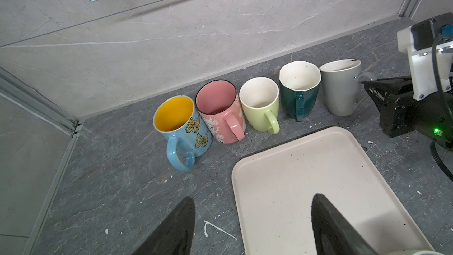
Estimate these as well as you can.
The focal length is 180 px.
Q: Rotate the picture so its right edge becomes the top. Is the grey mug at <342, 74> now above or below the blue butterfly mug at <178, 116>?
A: Above.
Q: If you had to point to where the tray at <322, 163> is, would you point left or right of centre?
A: Right.
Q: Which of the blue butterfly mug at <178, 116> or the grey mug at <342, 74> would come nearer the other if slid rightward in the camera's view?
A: The blue butterfly mug.
